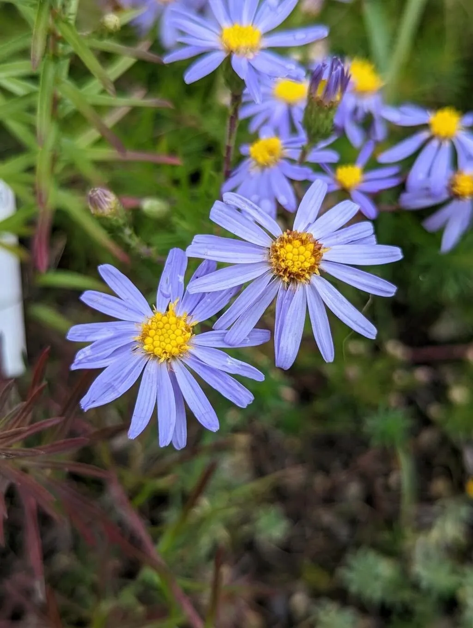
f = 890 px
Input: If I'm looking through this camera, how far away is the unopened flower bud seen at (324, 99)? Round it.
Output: around 17 cm
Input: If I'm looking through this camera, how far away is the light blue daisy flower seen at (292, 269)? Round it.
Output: around 16 cm
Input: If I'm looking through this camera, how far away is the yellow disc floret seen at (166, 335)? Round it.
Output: around 16 cm
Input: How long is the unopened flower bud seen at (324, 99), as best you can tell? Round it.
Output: around 2 cm
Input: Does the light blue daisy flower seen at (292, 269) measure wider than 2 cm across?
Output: yes
